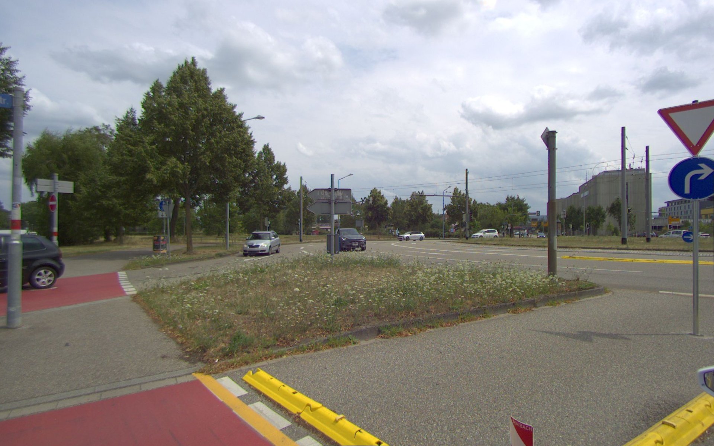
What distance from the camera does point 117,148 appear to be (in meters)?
19.6

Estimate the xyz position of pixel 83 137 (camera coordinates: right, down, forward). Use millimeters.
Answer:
(-25946, -7975, 34378)

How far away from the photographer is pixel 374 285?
24.2ft

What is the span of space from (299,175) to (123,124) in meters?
28.6

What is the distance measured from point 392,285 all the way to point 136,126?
21.4m

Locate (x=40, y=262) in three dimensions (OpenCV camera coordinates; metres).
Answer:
(-8.54, 0.96, 9.80)

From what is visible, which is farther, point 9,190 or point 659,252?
point 659,252

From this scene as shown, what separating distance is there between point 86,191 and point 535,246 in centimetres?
3453

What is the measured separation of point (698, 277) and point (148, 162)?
23.0 m

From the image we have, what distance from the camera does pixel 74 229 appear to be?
1347 inches

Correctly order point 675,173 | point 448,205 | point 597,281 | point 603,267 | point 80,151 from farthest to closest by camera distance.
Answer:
point 448,205 > point 80,151 > point 603,267 > point 597,281 > point 675,173

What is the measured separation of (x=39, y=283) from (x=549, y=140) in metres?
14.2

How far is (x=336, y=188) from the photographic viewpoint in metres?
14.5

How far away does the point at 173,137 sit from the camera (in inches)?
825

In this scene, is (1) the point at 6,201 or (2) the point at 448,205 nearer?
(1) the point at 6,201

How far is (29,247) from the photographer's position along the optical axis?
31.6 feet

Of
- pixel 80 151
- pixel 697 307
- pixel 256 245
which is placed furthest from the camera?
pixel 80 151

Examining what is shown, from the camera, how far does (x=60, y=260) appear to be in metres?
10.1

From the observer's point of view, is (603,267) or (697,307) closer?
(697,307)

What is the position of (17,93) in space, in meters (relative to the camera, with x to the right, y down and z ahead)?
(-5.33, -1.97, 5.70)

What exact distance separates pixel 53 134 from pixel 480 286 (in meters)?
43.1

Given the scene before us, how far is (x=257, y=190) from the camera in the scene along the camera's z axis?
133 ft

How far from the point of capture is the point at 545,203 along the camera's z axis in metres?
9.19
